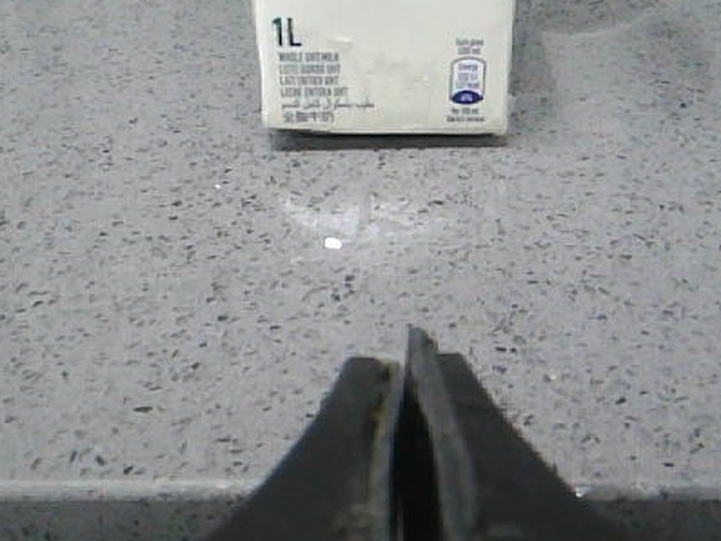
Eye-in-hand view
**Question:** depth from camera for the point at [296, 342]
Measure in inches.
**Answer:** 8.0 in

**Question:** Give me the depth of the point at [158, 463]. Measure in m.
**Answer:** 0.176 m

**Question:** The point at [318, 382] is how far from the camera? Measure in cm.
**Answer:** 19.2 cm

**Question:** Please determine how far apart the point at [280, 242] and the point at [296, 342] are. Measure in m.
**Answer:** 0.040 m

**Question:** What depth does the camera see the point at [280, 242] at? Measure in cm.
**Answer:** 23.4 cm

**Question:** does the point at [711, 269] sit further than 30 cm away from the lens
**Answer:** No

